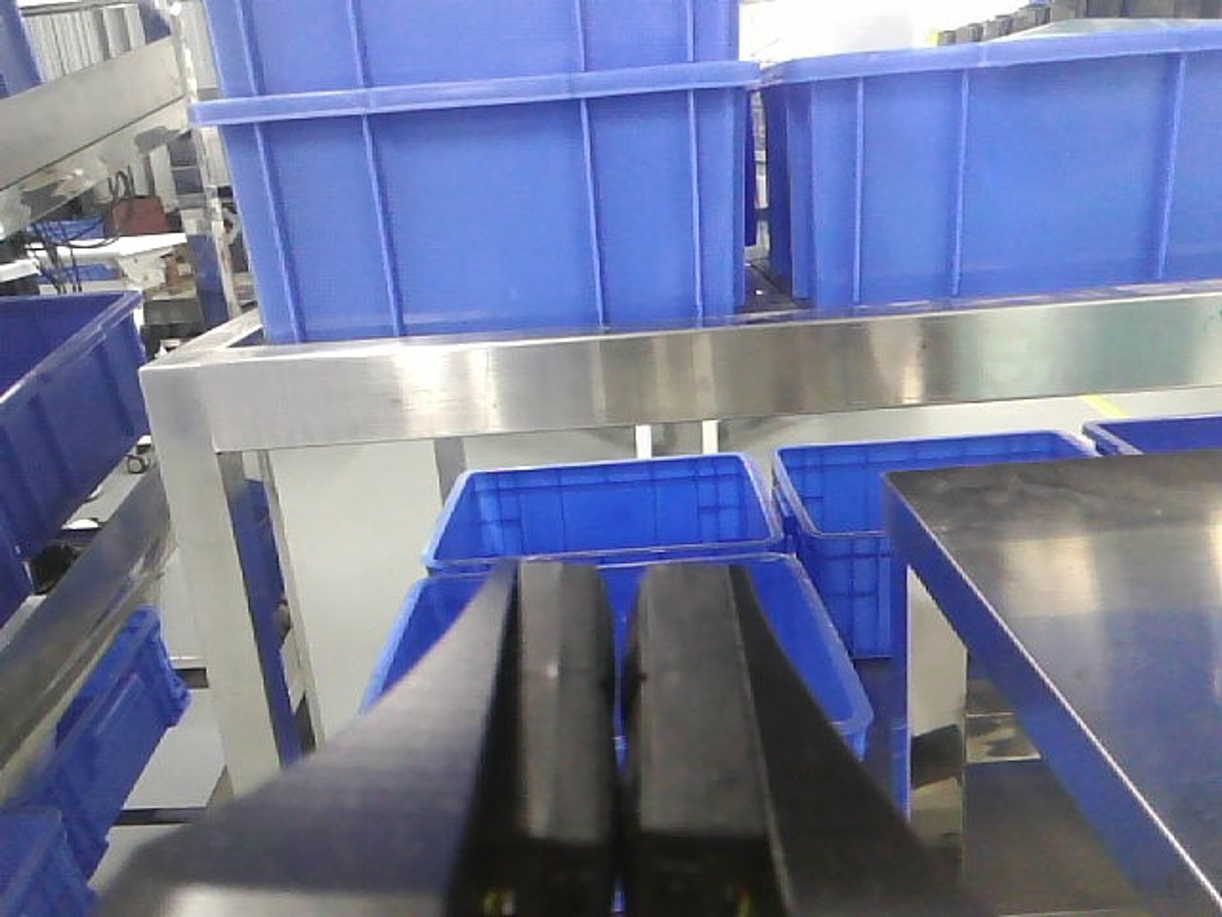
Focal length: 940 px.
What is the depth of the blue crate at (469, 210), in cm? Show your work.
Real size ≈ 32.0 cm
Opposite edges: (244, 228), (743, 190)
Apparent size = √((743 - 244)² + (228 - 190)²) = 500 px
Depth = focal length × real size / apparent size = 940 × 32.0 / 500 = 60.2 cm
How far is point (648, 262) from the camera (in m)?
0.607
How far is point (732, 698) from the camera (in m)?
0.088
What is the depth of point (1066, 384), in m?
0.589
